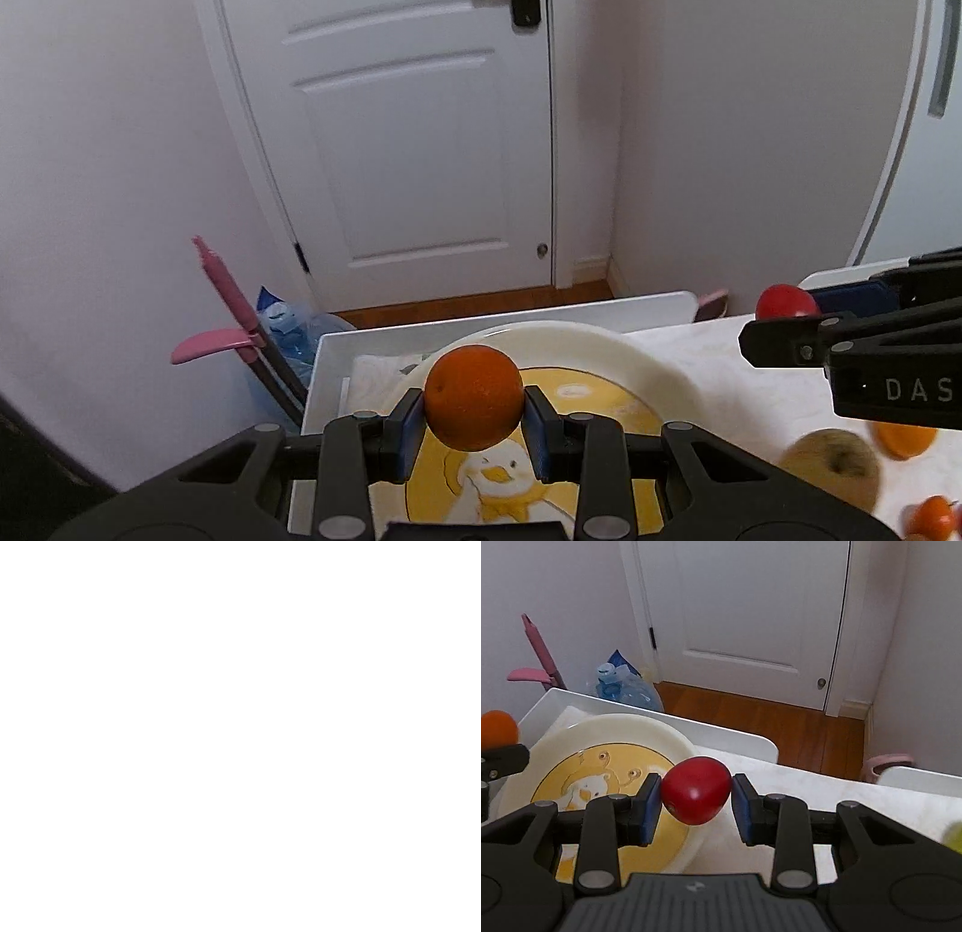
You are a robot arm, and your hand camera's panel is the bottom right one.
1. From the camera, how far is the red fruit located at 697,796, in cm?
13.2 cm
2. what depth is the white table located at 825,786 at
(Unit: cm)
31.3 cm
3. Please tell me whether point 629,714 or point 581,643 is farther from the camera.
point 581,643
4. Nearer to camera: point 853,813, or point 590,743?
point 853,813
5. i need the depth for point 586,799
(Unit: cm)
30.4 cm
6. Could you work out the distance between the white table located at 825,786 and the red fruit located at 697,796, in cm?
21.3 cm
